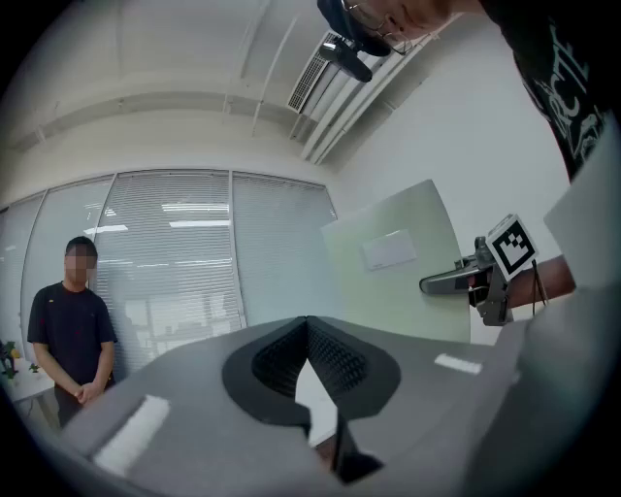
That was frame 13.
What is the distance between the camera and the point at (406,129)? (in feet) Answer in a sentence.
Its depth is about 3.7 ft.

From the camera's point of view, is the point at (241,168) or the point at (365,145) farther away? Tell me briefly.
the point at (365,145)

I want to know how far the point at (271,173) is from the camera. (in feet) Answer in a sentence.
The depth is 4.2 ft.

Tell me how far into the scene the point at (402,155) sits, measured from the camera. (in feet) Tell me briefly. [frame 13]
Estimated at 4.0 ft.

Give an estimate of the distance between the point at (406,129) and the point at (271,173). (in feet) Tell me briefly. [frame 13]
Just about 4.9 ft.

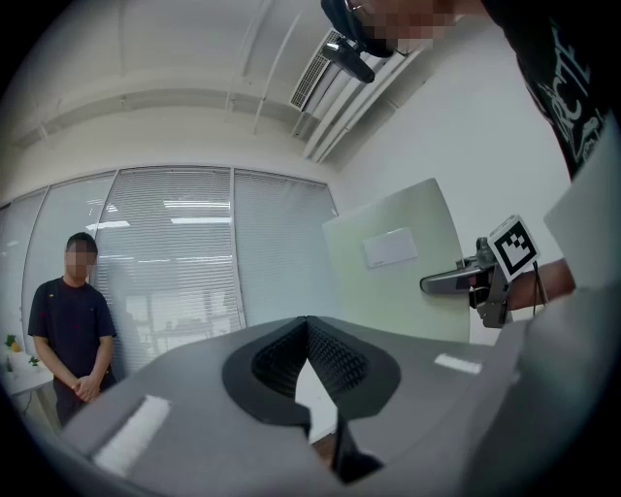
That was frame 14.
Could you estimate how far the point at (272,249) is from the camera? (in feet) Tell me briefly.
About 3.5 ft.

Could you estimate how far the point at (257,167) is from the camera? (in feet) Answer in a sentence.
The depth is 4.1 ft.

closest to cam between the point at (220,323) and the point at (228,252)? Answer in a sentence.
The point at (220,323) is nearer the lens.

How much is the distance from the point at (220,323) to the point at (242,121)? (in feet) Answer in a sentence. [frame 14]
It comes to 6.9 ft.

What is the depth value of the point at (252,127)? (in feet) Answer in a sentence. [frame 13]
That's 4.2 ft.

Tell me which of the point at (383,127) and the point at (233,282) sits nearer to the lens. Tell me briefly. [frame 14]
The point at (233,282), it seems.

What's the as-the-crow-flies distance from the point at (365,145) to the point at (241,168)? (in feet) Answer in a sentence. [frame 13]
They're about 4.8 ft apart.

